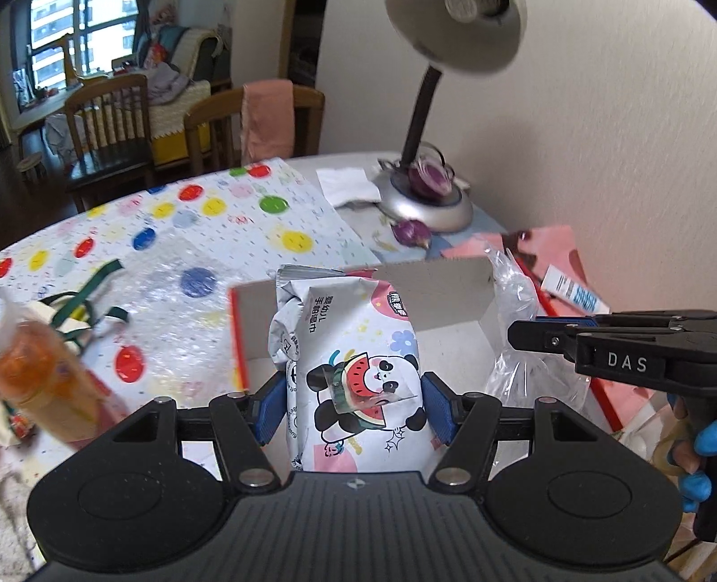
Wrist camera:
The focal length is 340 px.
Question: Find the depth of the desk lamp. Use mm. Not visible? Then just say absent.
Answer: 482 mm

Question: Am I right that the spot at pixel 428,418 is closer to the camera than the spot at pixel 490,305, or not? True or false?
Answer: True

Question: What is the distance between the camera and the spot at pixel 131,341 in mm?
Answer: 295 mm

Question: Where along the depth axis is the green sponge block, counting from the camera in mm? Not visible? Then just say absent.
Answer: absent

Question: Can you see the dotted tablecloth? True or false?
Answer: True

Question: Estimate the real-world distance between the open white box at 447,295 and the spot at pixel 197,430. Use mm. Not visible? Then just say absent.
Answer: 283 mm

